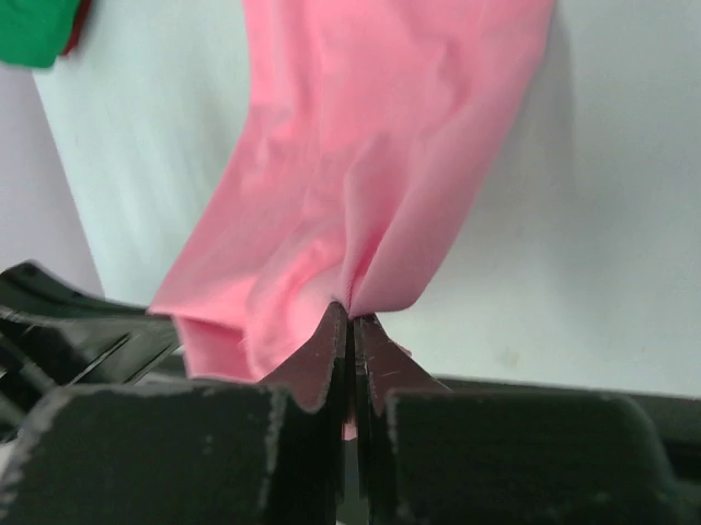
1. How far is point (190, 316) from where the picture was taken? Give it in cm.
24.7 cm
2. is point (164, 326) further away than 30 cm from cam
no
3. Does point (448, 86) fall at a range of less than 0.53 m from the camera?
yes
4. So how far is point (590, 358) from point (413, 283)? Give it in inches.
4.3 in
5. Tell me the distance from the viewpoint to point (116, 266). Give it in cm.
61.4 cm
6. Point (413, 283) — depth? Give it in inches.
6.9 in
